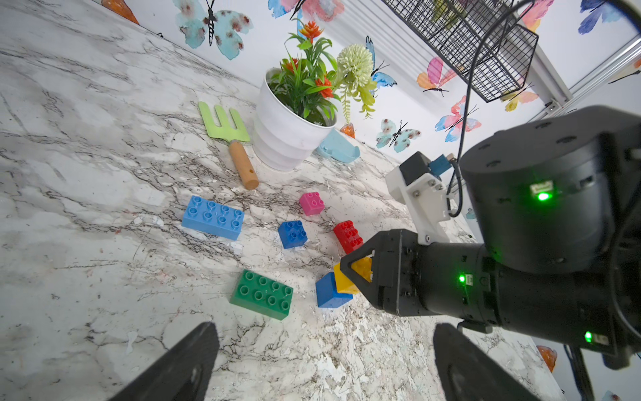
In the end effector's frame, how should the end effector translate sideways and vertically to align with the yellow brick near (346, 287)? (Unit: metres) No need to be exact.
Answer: To line the gripper up with the yellow brick near (346, 287) in its own frame, it should move 0.03 metres to the right and 0.11 metres down.
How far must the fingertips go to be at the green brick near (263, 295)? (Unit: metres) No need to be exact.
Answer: It's 0.17 metres.
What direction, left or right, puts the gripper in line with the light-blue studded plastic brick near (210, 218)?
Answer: I'm going with left.
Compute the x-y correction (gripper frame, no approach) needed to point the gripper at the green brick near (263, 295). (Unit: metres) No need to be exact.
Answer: To center the green brick near (263, 295) on the tool axis, the gripper moves 0.07 metres to the left and 0.11 metres down.
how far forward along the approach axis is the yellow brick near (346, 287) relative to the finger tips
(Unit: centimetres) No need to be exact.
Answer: Around 13 centimetres to go.
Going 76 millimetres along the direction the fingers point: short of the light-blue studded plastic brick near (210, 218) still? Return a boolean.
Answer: true
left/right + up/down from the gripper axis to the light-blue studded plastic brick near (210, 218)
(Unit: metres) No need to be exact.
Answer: The gripper should go 0.13 metres to the left and 0.04 metres down.
